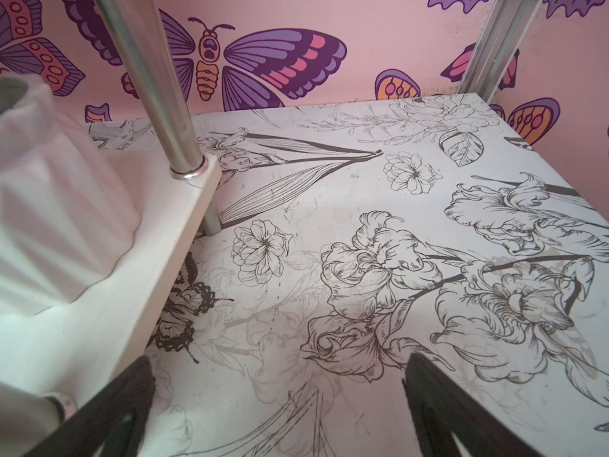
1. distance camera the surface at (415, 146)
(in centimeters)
31.8
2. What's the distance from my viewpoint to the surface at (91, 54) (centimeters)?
34.5
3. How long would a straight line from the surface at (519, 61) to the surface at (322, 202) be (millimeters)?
317
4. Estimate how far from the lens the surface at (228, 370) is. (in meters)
0.166
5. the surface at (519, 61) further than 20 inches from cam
no
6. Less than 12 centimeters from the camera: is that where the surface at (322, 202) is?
no
